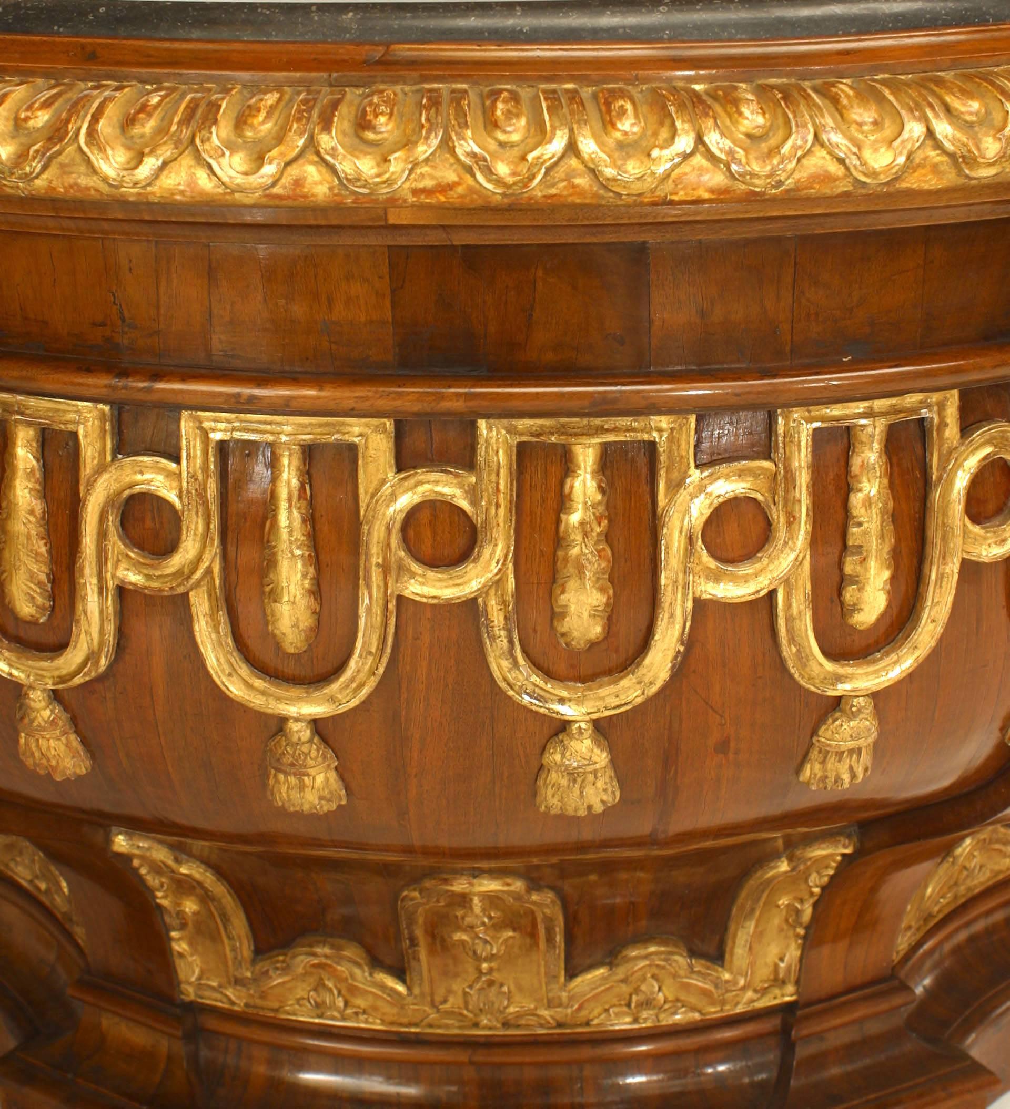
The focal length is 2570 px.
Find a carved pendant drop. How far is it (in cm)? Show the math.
Location: (842, 747)
Edges: (818, 789), (869, 697)
Span in the image = sqrt((869 - 818)**2 + (789 - 697)**2) = 105 px
Actual span ~ 6.2 cm
Depth = focal length * actual span / span in the image = 2570 * 6.2 / 105 = 151.8 cm
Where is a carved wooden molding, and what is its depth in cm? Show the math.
Location: (484, 953)
Edges: (173, 953), (800, 953)
Span in the image = 800 - 173 = 627 px
Actual span ~ 40.7 cm
Depth = focal length * actual span / span in the image = 2570 * 40.7 / 627 = 166.8 cm
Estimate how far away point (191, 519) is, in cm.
144.9
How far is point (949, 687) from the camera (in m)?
1.546
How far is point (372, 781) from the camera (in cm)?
151.0
